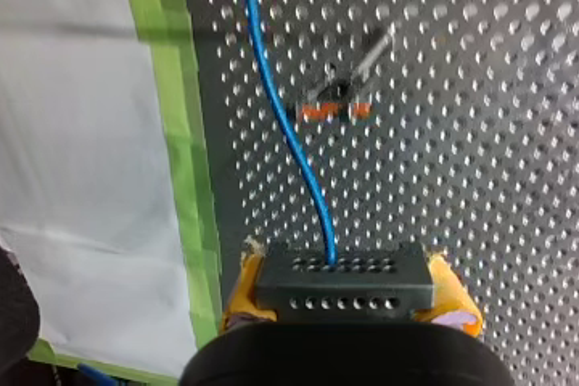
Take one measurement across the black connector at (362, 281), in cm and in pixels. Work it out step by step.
True size ≈ 4.3 cm
Edges: (256, 281), (430, 281)
Apparent size = 430 - 256 = 174 px
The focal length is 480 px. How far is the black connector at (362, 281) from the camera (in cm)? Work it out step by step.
Depth = focal length · true size / apparent size = 480 · 4.3 / 174 = 11.9 cm
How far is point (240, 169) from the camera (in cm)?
44.0
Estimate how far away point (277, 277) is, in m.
0.121
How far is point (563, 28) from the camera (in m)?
0.321
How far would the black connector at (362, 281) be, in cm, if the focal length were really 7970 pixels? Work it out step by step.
Depth = focal length · true size / apparent size = 7970 · 4.3 / 174 = 197.0 cm
